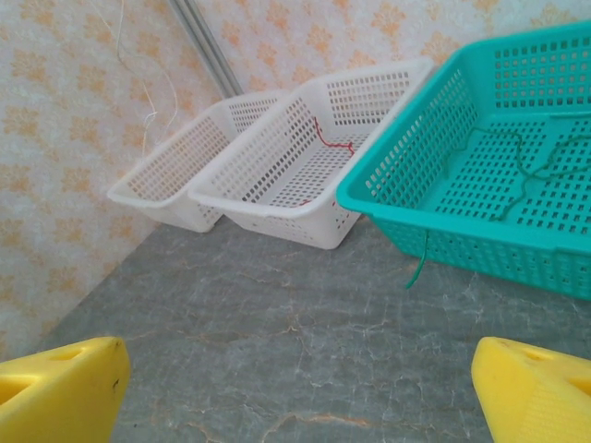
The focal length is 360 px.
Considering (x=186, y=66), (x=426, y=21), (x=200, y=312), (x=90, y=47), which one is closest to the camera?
(x=200, y=312)

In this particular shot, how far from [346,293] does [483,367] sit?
31.9 cm

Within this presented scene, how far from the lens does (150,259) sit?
649 mm

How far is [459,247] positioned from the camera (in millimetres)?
320

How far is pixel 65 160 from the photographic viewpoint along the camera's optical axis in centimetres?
64.9

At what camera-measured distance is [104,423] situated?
0.084m

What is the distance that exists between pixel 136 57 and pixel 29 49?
0.180 meters

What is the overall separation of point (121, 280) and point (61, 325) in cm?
11.9

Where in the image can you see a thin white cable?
[154,113]

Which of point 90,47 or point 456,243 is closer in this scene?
point 456,243

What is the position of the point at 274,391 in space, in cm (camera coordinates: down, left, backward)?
(17.0, 2.4, -35.2)

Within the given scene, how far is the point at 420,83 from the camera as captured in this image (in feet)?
1.583

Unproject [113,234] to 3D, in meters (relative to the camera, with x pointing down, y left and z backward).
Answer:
(0.033, 0.376, -0.724)

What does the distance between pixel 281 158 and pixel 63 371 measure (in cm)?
58.7

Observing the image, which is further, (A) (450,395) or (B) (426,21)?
(B) (426,21)

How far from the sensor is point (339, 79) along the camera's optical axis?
641 mm

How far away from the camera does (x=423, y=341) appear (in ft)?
1.070

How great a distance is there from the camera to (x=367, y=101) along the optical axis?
0.627 m
